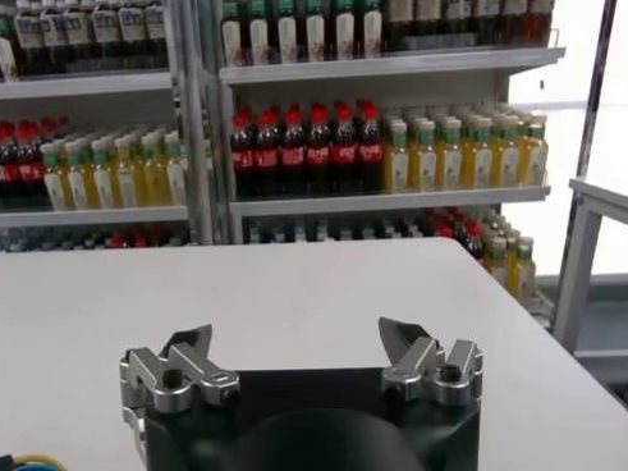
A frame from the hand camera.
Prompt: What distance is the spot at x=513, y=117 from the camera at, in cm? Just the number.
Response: 116.3

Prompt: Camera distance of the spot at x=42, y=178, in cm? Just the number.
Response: 117.1

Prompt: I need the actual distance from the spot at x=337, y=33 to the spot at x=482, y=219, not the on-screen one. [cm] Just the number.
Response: 71.4

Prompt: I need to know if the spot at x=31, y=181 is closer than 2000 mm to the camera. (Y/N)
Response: Y

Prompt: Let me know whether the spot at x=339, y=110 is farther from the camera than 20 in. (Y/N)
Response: Y

